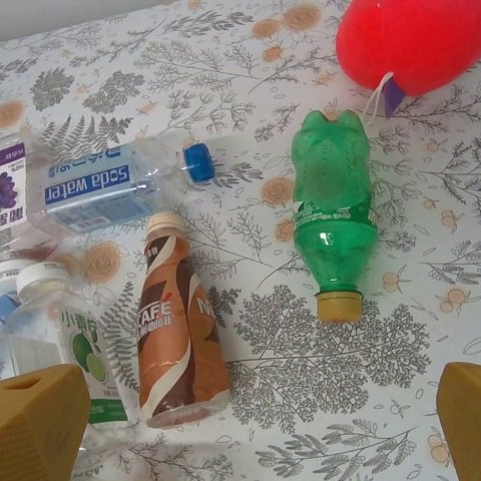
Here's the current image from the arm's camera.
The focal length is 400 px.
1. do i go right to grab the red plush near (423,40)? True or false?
True.
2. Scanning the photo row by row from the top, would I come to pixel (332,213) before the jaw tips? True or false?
True.
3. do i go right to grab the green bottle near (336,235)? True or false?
True.
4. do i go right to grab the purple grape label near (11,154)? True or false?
False.
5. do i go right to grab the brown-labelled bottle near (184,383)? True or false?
False.
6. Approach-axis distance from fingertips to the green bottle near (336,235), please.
172 millimeters.
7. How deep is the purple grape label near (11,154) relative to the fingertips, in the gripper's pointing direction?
309 millimeters.
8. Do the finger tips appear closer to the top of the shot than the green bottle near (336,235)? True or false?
False.
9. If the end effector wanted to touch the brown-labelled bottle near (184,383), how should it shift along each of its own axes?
Left by 48 millimeters, down by 117 millimeters, forward by 112 millimeters.
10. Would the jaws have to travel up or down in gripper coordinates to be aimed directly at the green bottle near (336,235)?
Down.
